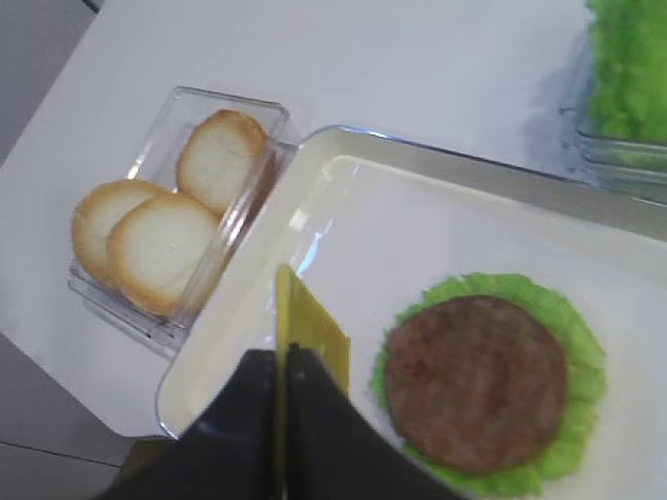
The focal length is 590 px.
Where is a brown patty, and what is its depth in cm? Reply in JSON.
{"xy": [477, 372], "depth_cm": 30.0}
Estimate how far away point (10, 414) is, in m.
1.304
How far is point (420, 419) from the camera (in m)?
0.303
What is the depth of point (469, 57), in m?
0.440
